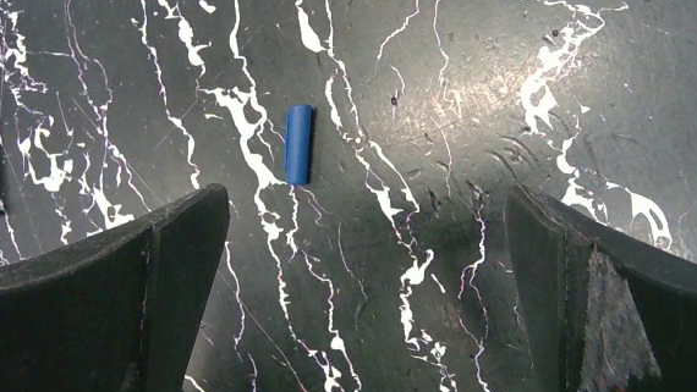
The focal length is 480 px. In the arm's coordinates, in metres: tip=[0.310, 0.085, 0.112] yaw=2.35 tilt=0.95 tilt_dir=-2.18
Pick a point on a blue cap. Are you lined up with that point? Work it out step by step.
Blue cap: pixel (300, 145)
Spot straight below the gripper: (418, 180)
Gap right in the picture ≈ -0.060 m
Gap up in the picture ≈ 0.017 m
Picture right, in the arm's axes = (cos(yaw), sin(yaw)) = (cos(2.35), sin(2.35)) = (-0.703, 0.711)
Picture up, in the arm's axes = (-sin(yaw), cos(yaw)) = (-0.711, -0.703)
Move = gap right · picture right + gap up · picture up = -0.060 · (-0.703, 0.711) + 0.017 · (-0.711, -0.703) = (0.030, -0.055) m
Goal = tip + move = (0.310, 0.085) + (0.030, -0.055) = (0.340, 0.030) m
Distance to move = √(0.030² + (-0.055)²) = 0.063 m
Lined up (within 0.02 m)? 0.063 ≥ 0.02, so no
